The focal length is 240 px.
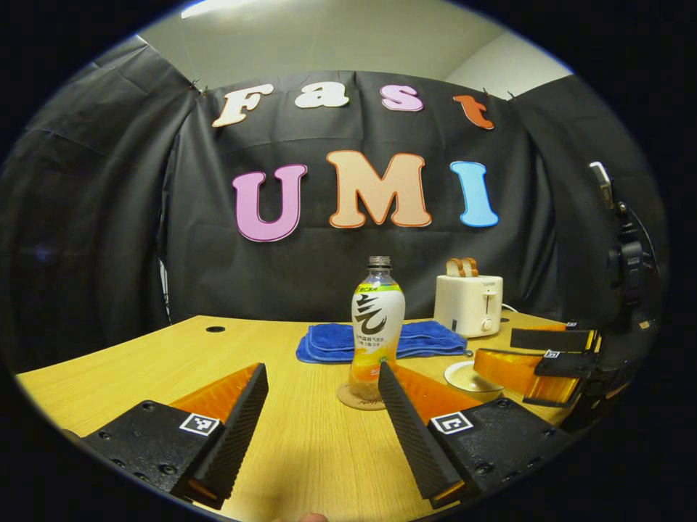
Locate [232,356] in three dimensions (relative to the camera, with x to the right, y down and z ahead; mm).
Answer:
(-215, 206, 365)

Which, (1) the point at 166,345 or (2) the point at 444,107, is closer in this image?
(1) the point at 166,345

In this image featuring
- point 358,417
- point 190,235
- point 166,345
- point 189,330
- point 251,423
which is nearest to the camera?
point 251,423

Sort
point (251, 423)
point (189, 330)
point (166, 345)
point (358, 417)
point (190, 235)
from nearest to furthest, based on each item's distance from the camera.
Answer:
point (251, 423), point (358, 417), point (166, 345), point (189, 330), point (190, 235)

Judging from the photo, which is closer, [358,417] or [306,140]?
[358,417]

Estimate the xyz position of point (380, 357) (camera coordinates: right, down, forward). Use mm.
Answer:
(39, 124, 241)

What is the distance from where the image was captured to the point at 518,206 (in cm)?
72.4

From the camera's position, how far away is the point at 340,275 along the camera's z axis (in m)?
0.729

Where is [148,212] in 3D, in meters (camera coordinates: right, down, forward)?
(-0.703, -0.208, 0.581)

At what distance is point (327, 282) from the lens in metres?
0.725

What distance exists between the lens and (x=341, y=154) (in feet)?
2.438

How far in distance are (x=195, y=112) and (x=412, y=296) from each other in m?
1.276

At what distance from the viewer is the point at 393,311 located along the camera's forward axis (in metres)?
0.241

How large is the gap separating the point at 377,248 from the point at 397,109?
69.9 cm

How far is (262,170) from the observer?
736 millimetres

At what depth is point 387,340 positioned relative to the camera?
24.1cm

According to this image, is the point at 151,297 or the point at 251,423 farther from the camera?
the point at 151,297

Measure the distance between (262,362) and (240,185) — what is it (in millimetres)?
674

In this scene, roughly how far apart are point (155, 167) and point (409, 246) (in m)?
1.000

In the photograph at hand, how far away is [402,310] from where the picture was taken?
0.250 m

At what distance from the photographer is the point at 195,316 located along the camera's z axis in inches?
25.10

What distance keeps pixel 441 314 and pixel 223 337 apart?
55.3cm

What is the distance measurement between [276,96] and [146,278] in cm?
102.0
